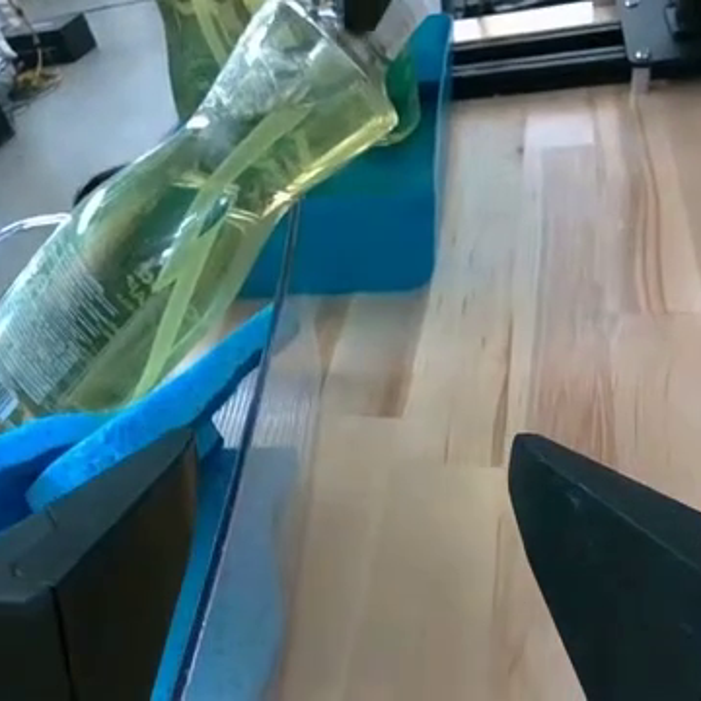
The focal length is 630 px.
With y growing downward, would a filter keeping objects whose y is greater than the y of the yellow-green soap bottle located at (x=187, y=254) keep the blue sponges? Yes.
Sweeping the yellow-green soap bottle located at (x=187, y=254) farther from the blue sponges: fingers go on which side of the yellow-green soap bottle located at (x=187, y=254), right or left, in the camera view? Left.
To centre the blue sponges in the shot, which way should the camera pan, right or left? Left.
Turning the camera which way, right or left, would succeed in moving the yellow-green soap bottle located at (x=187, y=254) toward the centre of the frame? Left.
